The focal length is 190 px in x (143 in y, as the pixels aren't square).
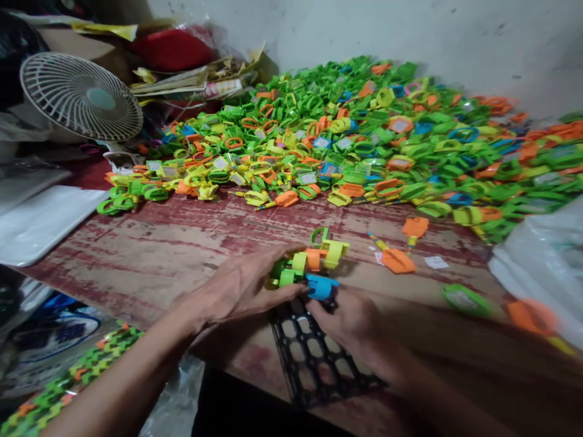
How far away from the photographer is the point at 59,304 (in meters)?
0.480

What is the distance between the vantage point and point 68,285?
0.958 ft

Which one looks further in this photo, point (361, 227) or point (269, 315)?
point (361, 227)

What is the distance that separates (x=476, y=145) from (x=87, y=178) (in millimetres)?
1076

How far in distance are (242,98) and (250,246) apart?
0.742 m

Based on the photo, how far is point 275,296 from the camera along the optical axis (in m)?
0.196

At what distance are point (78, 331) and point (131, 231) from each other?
0.520m

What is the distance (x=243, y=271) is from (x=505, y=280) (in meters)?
0.448

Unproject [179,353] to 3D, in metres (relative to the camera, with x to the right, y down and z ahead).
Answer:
(-0.102, 0.164, 0.160)

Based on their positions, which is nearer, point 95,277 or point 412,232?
point 95,277

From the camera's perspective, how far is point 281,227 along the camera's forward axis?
1.395 feet

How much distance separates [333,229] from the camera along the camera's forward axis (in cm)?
43.6

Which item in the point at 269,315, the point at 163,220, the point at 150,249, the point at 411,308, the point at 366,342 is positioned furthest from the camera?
the point at 163,220

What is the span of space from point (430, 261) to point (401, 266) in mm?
85

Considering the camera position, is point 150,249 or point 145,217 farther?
point 145,217

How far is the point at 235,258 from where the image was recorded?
0.216 m

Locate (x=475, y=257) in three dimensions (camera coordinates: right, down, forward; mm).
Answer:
(347, 100, 413)

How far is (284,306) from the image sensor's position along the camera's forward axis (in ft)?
0.987

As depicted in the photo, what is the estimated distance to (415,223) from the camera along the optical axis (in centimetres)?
42.7

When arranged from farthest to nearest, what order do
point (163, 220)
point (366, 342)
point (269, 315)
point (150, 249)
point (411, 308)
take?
point (163, 220) > point (150, 249) > point (411, 308) > point (269, 315) > point (366, 342)

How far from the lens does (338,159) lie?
55.4 centimetres

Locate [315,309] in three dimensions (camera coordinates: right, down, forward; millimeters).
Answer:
(30, 155, 250)

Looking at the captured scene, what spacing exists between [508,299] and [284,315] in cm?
36.5
